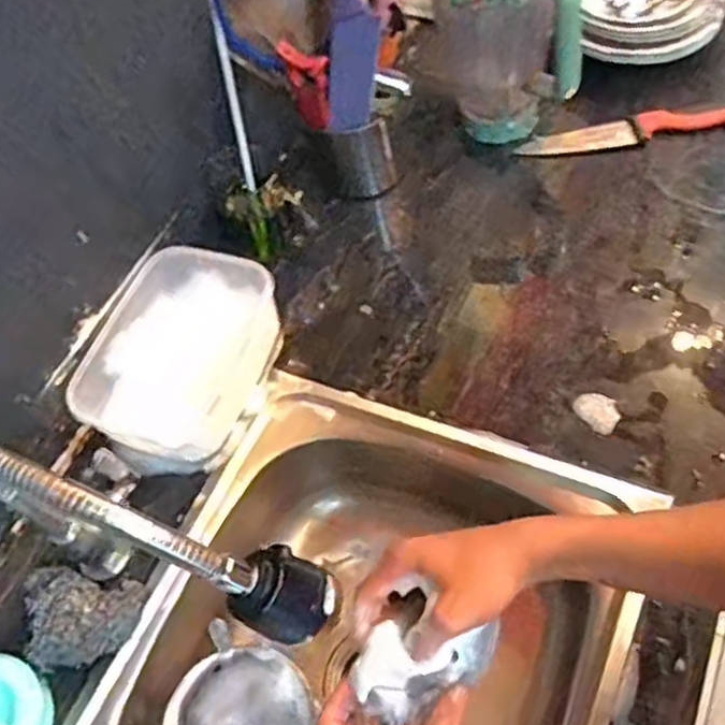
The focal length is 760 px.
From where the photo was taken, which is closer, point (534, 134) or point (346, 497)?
point (346, 497)

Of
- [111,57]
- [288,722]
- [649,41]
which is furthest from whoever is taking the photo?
[649,41]

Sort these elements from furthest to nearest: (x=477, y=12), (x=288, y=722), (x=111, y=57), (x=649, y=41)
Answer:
(x=649, y=41), (x=477, y=12), (x=111, y=57), (x=288, y=722)

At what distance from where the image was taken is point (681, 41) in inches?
35.64

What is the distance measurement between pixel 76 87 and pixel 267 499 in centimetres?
41.7

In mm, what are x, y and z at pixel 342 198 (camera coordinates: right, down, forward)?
(-22, -198, 929)

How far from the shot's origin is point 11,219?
653 mm

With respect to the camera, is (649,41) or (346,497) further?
(649,41)

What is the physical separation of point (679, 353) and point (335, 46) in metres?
0.438

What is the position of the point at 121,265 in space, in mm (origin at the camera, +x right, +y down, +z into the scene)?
(-230, -93, 766)

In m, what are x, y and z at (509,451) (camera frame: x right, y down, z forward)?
(0.137, 0.082, 0.687)

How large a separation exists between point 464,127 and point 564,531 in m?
0.588

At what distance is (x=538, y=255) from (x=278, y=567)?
51.7 centimetres

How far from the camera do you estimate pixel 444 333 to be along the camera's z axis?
780 mm

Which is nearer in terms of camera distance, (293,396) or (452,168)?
(293,396)

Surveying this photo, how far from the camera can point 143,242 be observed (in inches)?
30.64

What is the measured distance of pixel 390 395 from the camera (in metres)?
0.746

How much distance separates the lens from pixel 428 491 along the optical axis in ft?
2.569

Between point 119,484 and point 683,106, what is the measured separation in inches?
29.20

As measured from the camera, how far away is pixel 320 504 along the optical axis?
0.791m

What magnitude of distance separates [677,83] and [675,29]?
6.2cm

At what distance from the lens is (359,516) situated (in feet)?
2.597

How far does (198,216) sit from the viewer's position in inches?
31.89
